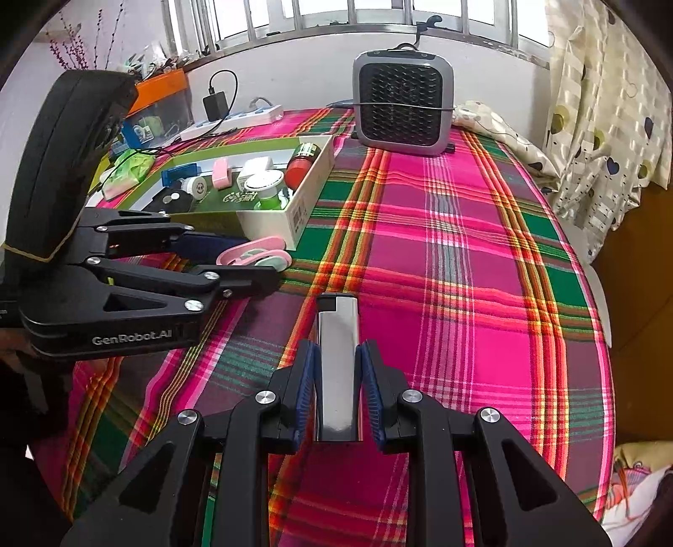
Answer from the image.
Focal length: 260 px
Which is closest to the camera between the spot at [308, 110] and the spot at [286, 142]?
The spot at [286, 142].

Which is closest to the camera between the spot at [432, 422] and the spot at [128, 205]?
The spot at [432, 422].

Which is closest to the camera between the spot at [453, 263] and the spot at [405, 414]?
The spot at [405, 414].

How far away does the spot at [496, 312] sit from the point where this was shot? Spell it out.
Fourteen centimetres.

